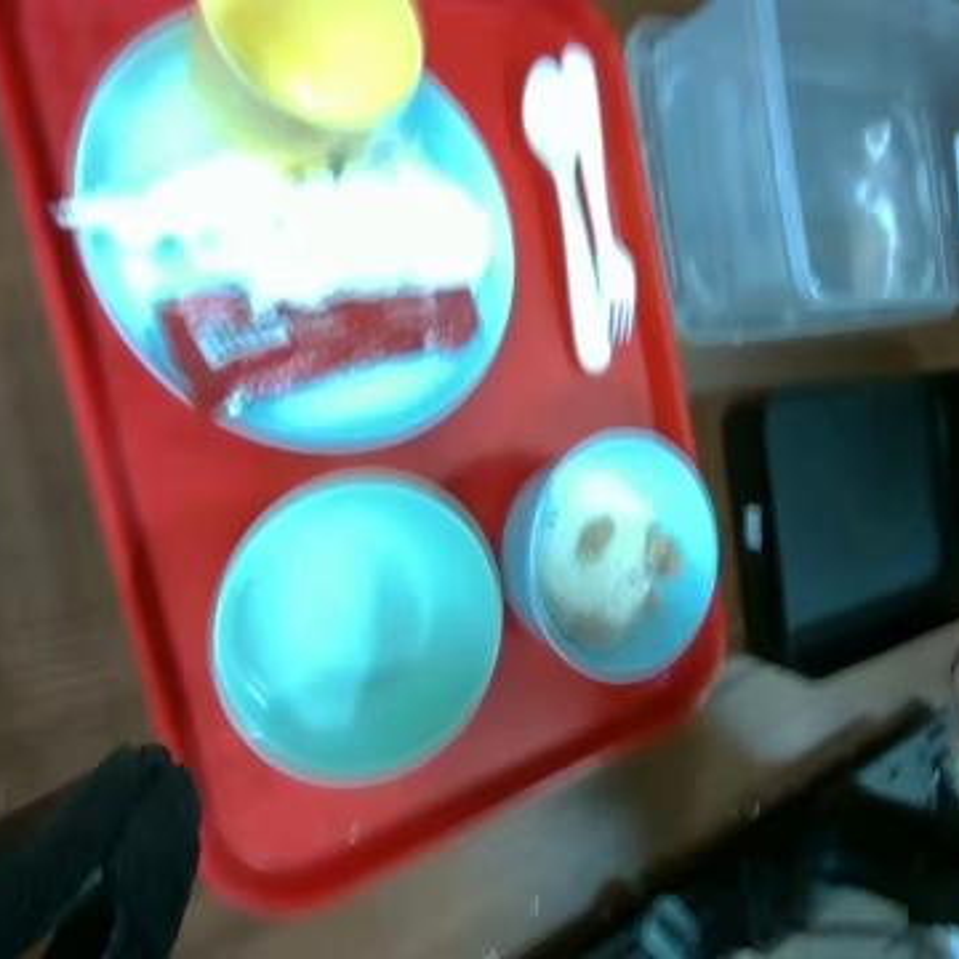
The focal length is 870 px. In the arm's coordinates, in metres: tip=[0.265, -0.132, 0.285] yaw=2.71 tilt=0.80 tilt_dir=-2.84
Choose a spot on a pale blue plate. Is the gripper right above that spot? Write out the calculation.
Pale blue plate: at (358, 611)
Where the gripper would land: (141, 593)
Error right in the picture ~ 0.088 m
Error up in the picture ~ -0.012 m
Picture right, in the arm's axes = (cos(yaw), sin(yaw)) = (cos(2.71), sin(2.71)) = (-0.908, 0.418)
Picture up, in the arm's axes = (-sin(yaw), cos(yaw)) = (-0.418, -0.908)
Move = error right * picture right + error up * picture up = 0.088 * (-0.908, 0.418) + (-0.012) * (-0.418, -0.908) = (-0.075, 0.048) m
Target = tip + move = (0.265, -0.132) + (-0.075, 0.048) = (0.190, -0.084) m
Length of the move = sqrt((-0.075)**2 + 0.048**2) = 0.089 m
Lined up (within 0.02 m)? 0.089 >= 0.02, so no
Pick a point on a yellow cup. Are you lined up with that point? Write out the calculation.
Yellow cup: at (305, 65)
Where the gripper would land: (141, 593)
Error right in the picture ~ 0.036 m
Error up in the picture ~ 0.192 m
Picture right, in the arm's axes = (cos(yaw), sin(yaw)) = (cos(2.71), sin(2.71)) = (-0.908, 0.418)
Picture up, in the arm's axes = (-sin(yaw), cos(yaw)) = (-0.418, -0.908)
Move = error right * picture right + error up * picture up = 0.036 * (-0.908, 0.418) + 0.192 * (-0.418, -0.908) = (-0.113, -0.159) m
Target = tip + move = (0.265, -0.132) + (-0.113, -0.159) = (0.152, -0.291) m
Length of the move = sqrt((-0.113)**2 + (-0.159)**2) = 0.195 m
Lined up (within 0.02 m)? 0.195 >= 0.02, so no
